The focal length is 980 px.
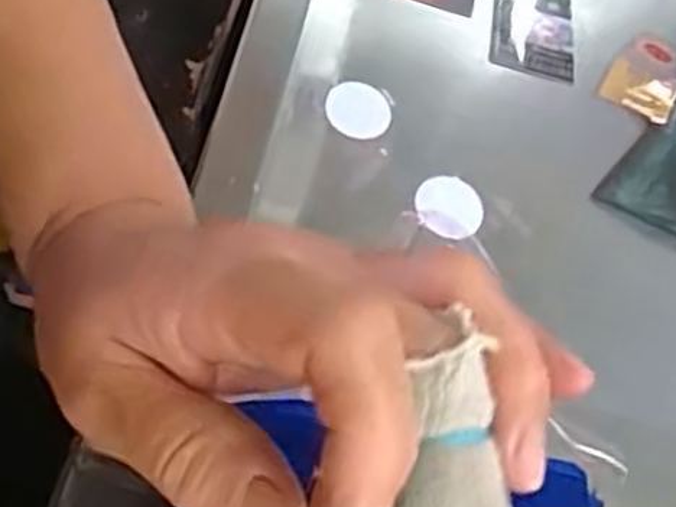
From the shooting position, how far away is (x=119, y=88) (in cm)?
30.4

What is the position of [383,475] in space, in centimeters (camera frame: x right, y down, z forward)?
(0.8, 4.0, 18.2)

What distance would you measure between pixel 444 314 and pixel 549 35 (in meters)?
0.28

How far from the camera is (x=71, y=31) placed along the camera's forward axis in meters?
0.30

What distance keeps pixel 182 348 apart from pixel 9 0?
15.1 centimetres

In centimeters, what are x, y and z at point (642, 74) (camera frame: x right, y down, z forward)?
(13.7, -8.3, 45.7)

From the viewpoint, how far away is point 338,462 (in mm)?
184

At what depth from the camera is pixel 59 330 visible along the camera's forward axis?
22.9 cm

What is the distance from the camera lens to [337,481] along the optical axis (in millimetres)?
184

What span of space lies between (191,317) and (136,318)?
1.7 centimetres

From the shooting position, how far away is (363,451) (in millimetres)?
182

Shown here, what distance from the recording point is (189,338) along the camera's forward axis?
208 mm

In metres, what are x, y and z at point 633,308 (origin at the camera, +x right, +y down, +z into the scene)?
(0.120, 0.021, 0.423)

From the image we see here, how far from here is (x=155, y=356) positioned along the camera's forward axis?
219mm

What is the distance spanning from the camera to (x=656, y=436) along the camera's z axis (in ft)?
1.33
